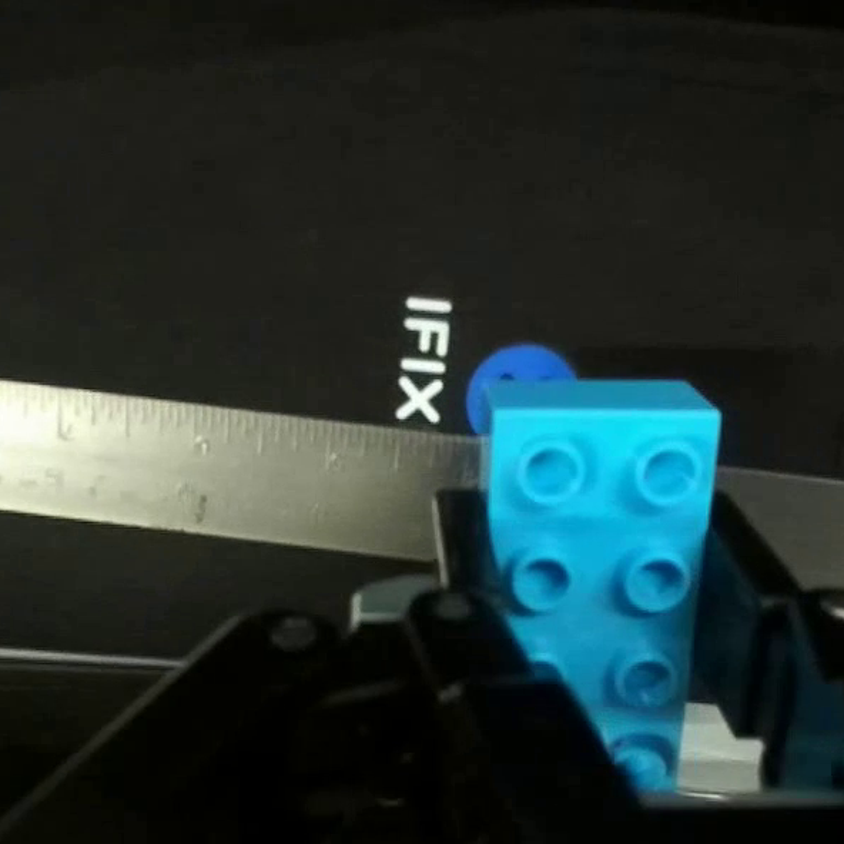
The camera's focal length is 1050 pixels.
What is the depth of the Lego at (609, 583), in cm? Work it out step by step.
Physical span ≈ 2.9 cm
Opposite edges: (495, 578), (695, 587)
Span in pixels = √((695 − 495)² + (587 − 578)²) = 200 px
Depth = focal length × physical span ÷ span in pixels = 1050 × 2.9 ÷ 200 = 15.2 cm
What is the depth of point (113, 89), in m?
0.193
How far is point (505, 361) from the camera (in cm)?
20.7
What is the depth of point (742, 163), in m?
0.194
